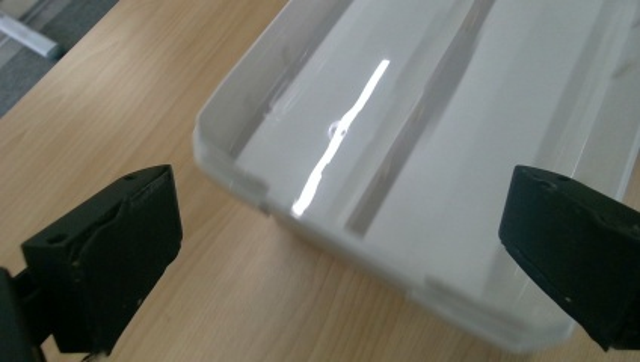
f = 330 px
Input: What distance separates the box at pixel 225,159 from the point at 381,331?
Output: 19.3 centimetres
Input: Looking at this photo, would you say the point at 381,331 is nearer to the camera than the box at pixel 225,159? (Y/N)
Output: Y
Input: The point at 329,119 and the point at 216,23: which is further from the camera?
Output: the point at 216,23
